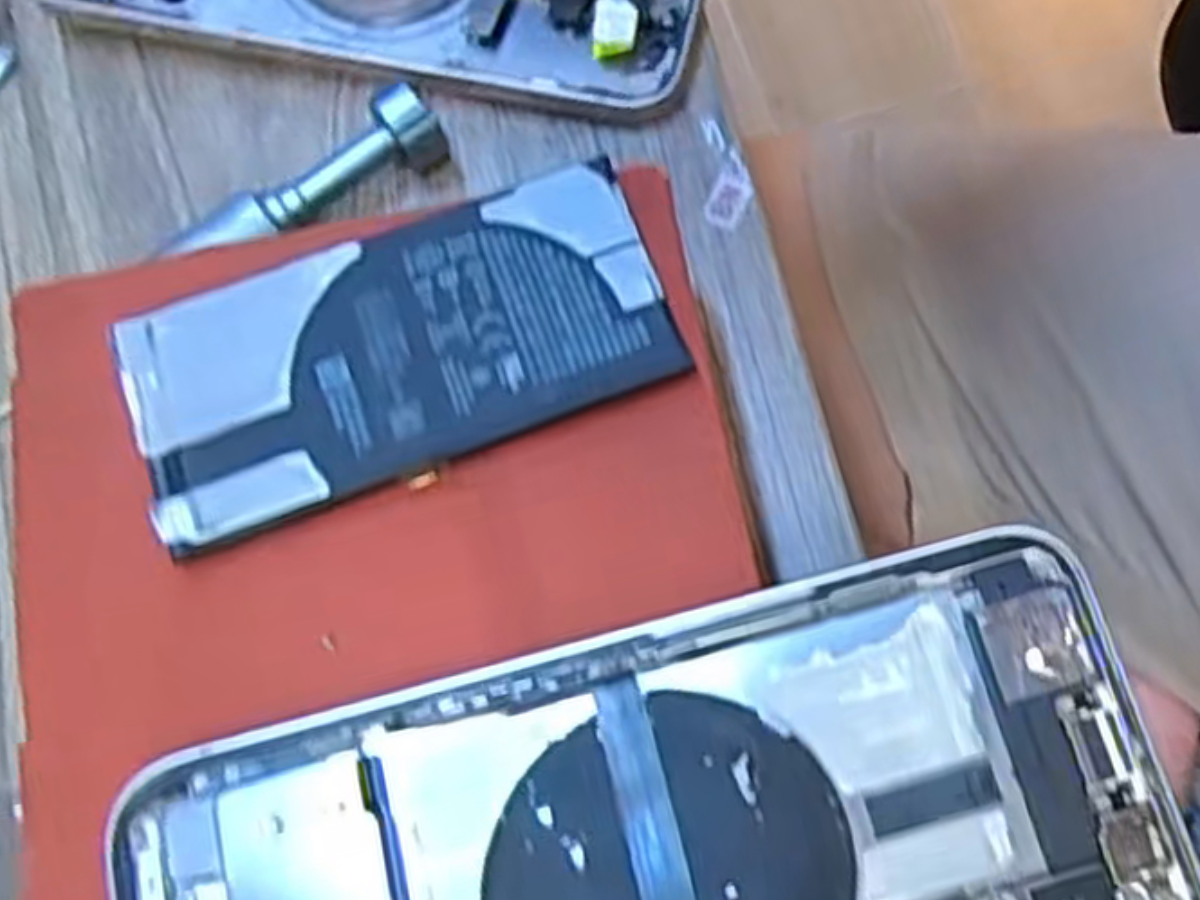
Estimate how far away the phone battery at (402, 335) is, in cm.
20.5
